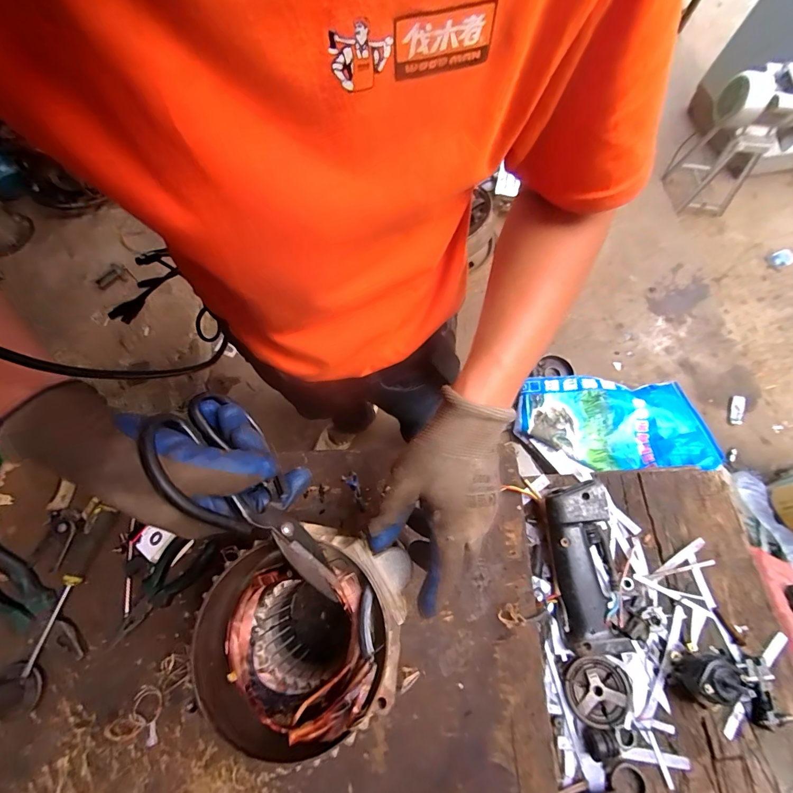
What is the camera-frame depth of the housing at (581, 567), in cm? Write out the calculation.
Edge pixels: (573, 485), (600, 654)
Physical span across the line of sight ≈ 19.4 cm
Apparent span = √((600 - 573)² + (654 - 485)²) = 171 px
Focal length ≈ 400 px
Distance = focal length · physical span / apparent span = 400 · 19.4 / 171 = 45.4 cm
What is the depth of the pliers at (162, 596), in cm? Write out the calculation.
Edge pixels: (188, 543), (111, 641)
Physical span across the line of sight ≈ 14.6 cm
Apparent span = √((188 - 111)² + (641 - 543)²) = 125 px
Distance = focal length · physical span / apparent span = 400 · 14.6 / 125 = 46.7 cm
